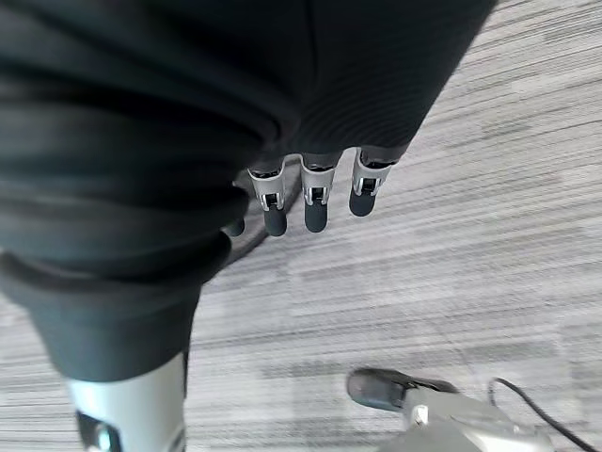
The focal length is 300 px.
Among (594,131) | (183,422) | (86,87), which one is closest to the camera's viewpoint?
(86,87)

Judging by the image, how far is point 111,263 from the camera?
0.148 ft

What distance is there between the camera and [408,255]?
587 mm

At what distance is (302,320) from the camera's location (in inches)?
24.57

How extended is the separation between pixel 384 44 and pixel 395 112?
0.028 m

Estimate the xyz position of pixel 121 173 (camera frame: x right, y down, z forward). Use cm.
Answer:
(-2.4, -1.0, 4.3)

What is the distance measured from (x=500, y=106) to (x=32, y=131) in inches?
29.61

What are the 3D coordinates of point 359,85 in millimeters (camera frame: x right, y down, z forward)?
(17, -37, 71)

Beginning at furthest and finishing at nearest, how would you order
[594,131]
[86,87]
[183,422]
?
[594,131] → [183,422] → [86,87]

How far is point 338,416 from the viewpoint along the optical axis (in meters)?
0.591

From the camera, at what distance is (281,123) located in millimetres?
71

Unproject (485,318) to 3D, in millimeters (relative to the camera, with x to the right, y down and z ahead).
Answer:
(372, 146, 558)

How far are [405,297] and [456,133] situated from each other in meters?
0.340

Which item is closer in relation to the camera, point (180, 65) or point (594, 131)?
point (180, 65)

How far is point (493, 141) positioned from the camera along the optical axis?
57.9cm

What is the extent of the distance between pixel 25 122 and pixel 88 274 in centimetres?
2.2

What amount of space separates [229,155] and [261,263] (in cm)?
59.4

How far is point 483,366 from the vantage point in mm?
551

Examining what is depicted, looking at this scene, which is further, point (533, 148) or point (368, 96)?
point (533, 148)

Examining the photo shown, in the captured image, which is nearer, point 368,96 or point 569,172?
point 368,96

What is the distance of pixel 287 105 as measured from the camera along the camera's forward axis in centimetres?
6.6

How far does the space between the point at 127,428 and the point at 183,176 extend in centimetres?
5.3

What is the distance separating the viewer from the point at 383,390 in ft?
1.811
